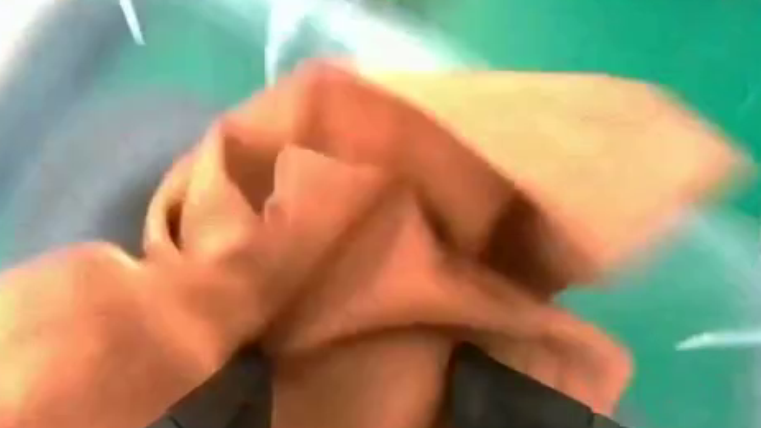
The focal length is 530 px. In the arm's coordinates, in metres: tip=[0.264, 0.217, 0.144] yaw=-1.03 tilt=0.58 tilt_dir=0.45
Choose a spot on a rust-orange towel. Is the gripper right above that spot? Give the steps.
Rust-orange towel: at (387, 208)
Spot straight below the gripper: (358, 372)
Error right in the image ≈ 0.002 m
Error up in the image ≈ 0.027 m
Image right, in the arm's axes = (cos(yaw), sin(yaw)) = (cos(-1.03), sin(-1.03)) = (0.515, -0.857)
Image up, in the arm's axes = (-sin(yaw), cos(yaw)) = (0.857, 0.515)
Move = error right × image right + error up × image up = 0.002 × (0.515, -0.857) + 0.027 × (0.857, 0.515) = (0.024, 0.012) m
Target = tip + move = (0.264, 0.217) + (0.024, 0.012) = (0.288, 0.229) m
Distance to move = √(0.024² + 0.012²) = 0.027 m
Lined up (within 0.02 m)? 0.027 ≥ 0.02, so no
